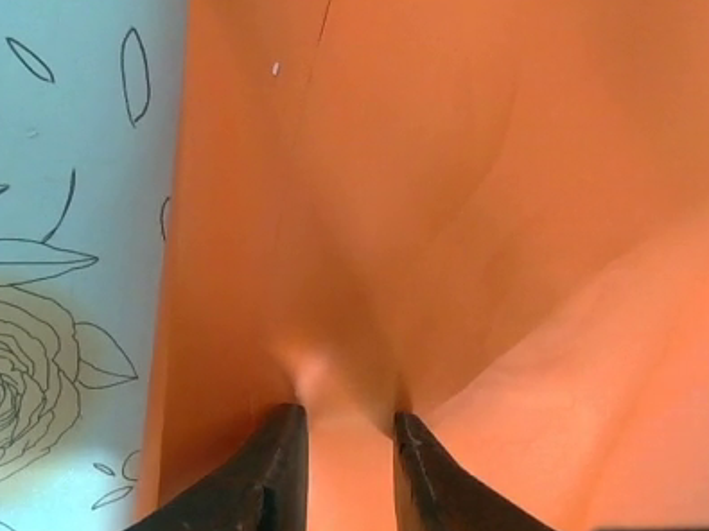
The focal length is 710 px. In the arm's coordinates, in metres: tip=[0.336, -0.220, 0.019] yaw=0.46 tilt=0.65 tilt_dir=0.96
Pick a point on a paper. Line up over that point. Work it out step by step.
Paper: at (564, 173)
Spot straight below the gripper: (341, 416)
Error right in the picture ≈ 0.050 m
Error up in the picture ≈ 0.047 m
Picture right, in the arm's axes = (cos(yaw), sin(yaw)) = (cos(0.46), sin(0.46)) = (0.896, 0.444)
Picture up, in the arm's axes = (-sin(yaw), cos(yaw)) = (-0.444, 0.896)
Move = error right × picture right + error up × picture up = 0.050 × (0.896, 0.444) + 0.047 × (-0.444, 0.896) = (0.024, 0.064) m
Target = tip + move = (0.336, -0.220) + (0.024, 0.064) = (0.360, -0.156) m
Length of the move = √(0.024² + 0.064²) = 0.068 m
Lined up already (within 0.02 m)? 0.068 ≥ 0.02, so no
